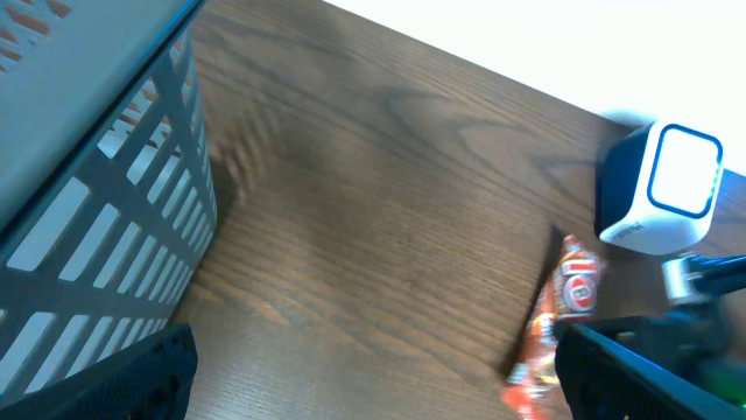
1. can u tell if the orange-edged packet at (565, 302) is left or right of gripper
right
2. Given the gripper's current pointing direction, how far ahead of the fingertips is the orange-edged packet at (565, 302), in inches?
8.3
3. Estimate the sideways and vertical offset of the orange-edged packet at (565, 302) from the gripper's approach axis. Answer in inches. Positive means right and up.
7.1, -6.4
